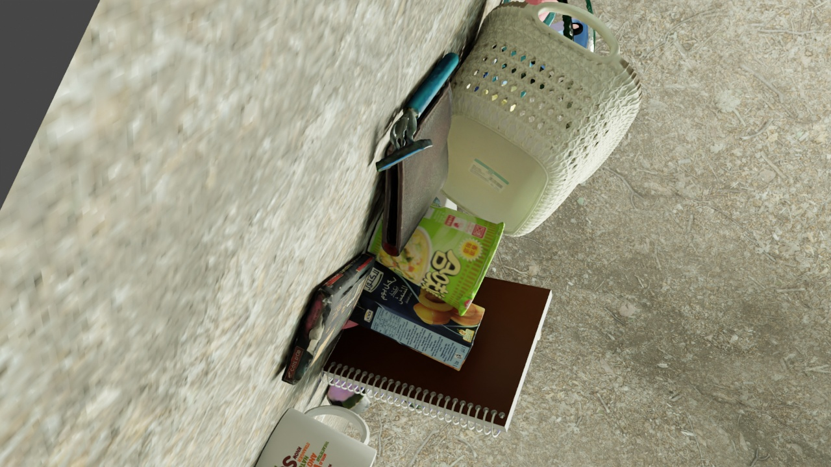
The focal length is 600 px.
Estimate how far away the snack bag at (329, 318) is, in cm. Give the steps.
Edge pixels: (361, 253), (295, 384)
Real size across the line of sight ≈ 11.7 cm
Size in the image = √((361 − 295)² + (384 − 253)²) = 147 px
Depth = focal length × real size ÷ size in the image = 600 × 11.7 ÷ 147 = 47.8 cm
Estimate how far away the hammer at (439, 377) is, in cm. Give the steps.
Edge pixels: (324, 368), (523, 374)
Real size across the line of sight ≈ 26.5 cm
Size in the image = √((523 − 324)² + (374 − 368)²) = 199 px
Depth = focal length × real size ÷ size in the image = 600 × 26.5 ÷ 199 = 79.9 cm
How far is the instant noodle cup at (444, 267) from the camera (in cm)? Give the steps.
Edge pixels: (376, 229), (481, 282)
Real size across the line of sight ≈ 11.3 cm
Size in the image = √((481 − 376)² + (282 − 229)²) = 118 px
Depth = focal length × real size ÷ size in the image = 600 × 11.3 ÷ 118 = 57.5 cm
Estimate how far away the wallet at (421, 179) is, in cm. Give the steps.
Edge pixels: (447, 84), (392, 255)
Real size across the line of sight ≈ 14.8 cm
Size in the image = √((447 − 392)² + (255 − 84)²) = 180 px
Depth = focal length × real size ÷ size in the image = 600 × 14.8 ÷ 180 = 49.3 cm
